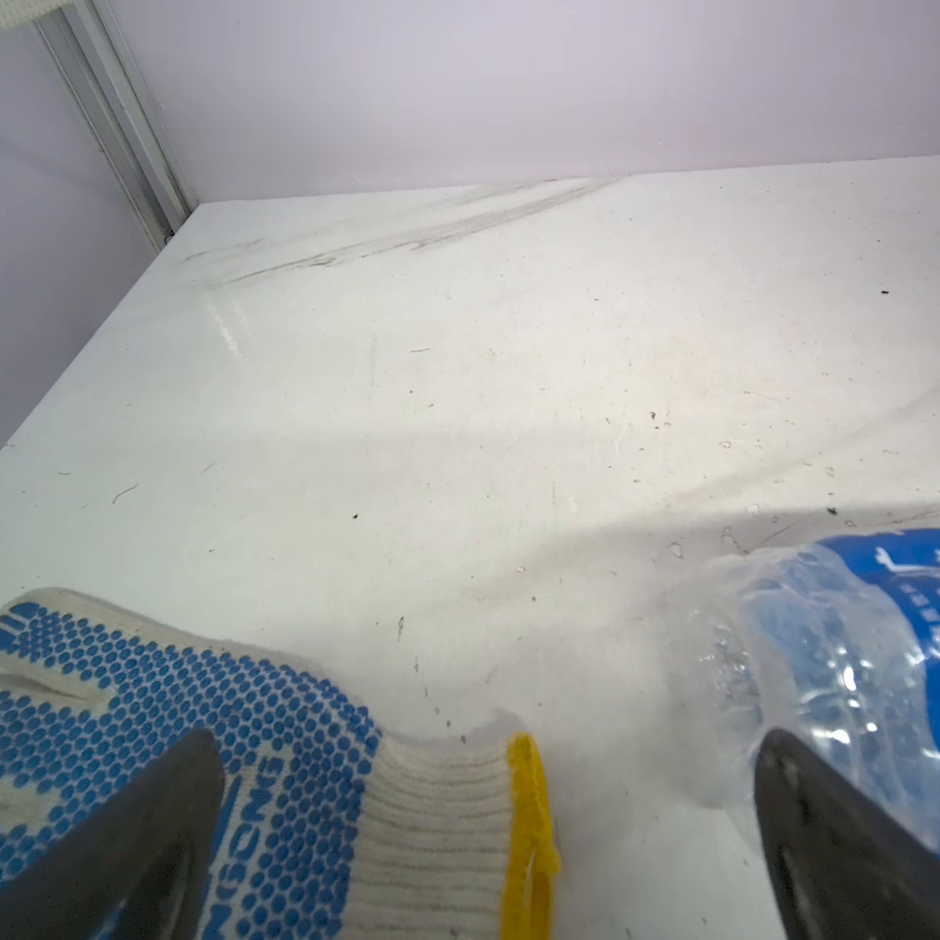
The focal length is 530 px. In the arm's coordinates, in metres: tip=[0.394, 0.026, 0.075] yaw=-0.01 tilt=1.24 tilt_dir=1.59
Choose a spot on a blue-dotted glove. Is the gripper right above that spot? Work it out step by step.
Blue-dotted glove: at (378, 836)
Where the gripper would land: (506, 831)
Error right in the image ≈ -0.032 m
Error up in the image ≈ 0.001 m
Image right, in the arm's axes = (cos(yaw), sin(yaw)) = (cos(-0.01), sin(-0.01)) = (1.000, -0.010)
Image up, in the arm's axes = (-sin(yaw), cos(yaw)) = (0.010, 1.000)
Move = error right × image right + error up × image up = -0.032 × (1.000, -0.010) + 0.001 × (0.010, 1.000) = (-0.032, 0.001) m
New position = tip + move = (0.394, 0.026) + (-0.032, 0.001) = (0.362, 0.027) m
Length of the move = √((-0.032)² + 0.001²) = 0.032 m
Lined up (within 0.02 m)? 0.032 ≥ 0.02, so no
